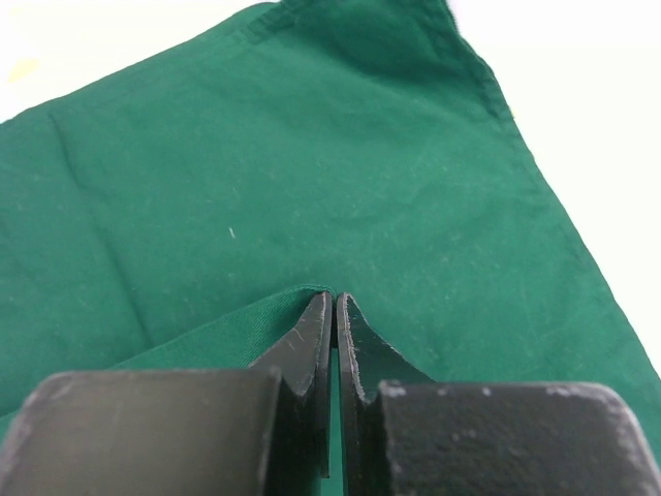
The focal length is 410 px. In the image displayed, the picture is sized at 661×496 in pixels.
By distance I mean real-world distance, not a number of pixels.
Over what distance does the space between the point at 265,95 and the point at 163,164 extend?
8.4cm

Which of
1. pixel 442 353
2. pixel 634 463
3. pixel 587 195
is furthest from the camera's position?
pixel 587 195

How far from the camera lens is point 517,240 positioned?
279 millimetres

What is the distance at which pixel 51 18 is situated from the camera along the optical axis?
0.920ft

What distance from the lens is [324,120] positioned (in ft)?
0.927

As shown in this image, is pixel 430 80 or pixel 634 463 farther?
pixel 430 80

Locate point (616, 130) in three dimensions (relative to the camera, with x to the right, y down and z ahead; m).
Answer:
(0.206, -0.092, 0.298)

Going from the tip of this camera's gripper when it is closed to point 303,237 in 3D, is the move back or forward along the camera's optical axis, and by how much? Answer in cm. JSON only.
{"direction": "forward", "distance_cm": 12.2}

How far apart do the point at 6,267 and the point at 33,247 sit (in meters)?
0.020

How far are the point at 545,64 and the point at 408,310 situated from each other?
0.658ft

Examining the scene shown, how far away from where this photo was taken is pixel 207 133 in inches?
10.87

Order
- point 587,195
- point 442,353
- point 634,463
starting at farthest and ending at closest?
point 587,195
point 442,353
point 634,463

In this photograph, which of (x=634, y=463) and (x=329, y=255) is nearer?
(x=634, y=463)

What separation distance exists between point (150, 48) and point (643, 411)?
0.418 metres

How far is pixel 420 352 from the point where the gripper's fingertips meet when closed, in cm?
13.6

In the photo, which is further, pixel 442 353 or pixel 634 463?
pixel 442 353

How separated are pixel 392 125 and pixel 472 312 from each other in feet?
0.459

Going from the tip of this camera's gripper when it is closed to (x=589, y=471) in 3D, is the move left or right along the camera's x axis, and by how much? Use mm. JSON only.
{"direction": "right", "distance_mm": 19}

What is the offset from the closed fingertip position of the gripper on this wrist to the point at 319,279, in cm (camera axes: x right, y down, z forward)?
(-1.1, -0.1, 11.8)

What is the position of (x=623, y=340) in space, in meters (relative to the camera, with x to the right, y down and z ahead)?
(0.194, 0.059, 0.273)

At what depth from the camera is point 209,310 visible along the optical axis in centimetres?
26.0

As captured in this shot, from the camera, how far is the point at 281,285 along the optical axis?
0.872 ft

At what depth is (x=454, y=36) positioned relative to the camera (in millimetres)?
250

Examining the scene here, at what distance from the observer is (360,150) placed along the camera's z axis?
0.924 feet

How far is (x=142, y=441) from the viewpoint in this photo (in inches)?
1.19

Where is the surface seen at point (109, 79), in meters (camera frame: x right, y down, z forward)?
(-0.158, -0.121, 0.276)

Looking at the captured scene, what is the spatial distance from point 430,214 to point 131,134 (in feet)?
0.687
